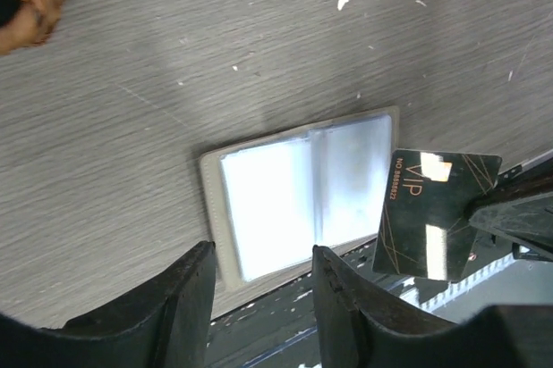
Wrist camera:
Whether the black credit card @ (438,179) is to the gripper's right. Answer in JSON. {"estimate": true}
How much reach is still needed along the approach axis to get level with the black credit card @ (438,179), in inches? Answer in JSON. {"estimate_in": 2.2}
